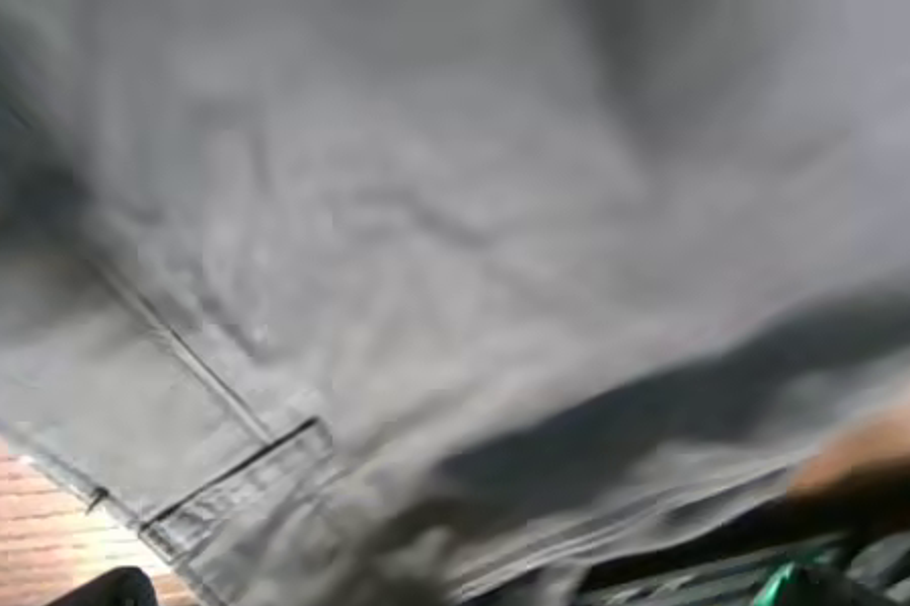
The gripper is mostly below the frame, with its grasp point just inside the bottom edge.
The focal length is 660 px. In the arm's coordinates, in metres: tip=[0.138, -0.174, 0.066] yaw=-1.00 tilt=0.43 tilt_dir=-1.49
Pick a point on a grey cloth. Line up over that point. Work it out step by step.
Grey cloth: at (422, 264)
Spot straight below the gripper: (335, 314)
Offset right in the image ≈ 0.022 m
Offset up in the image ≈ 0.010 m
Image right, in the arm's axes = (cos(yaw), sin(yaw)) = (cos(-1.00), sin(-1.00)) = (0.540, -0.841)
Image up, in the arm's axes = (-sin(yaw), cos(yaw)) = (0.841, 0.540)
Move = offset right × image right + offset up × image up = 0.022 × (0.540, -0.841) + 0.010 × (0.841, 0.540) = (0.020, -0.013) m
Goal = tip + move = (0.138, -0.174) + (0.020, -0.013) = (0.158, -0.187) m
Length of the move = √(0.020² + (-0.013)²) = 0.024 m
Lined up to begin with (within 0.02 m)? 0.024 ≥ 0.02, so no
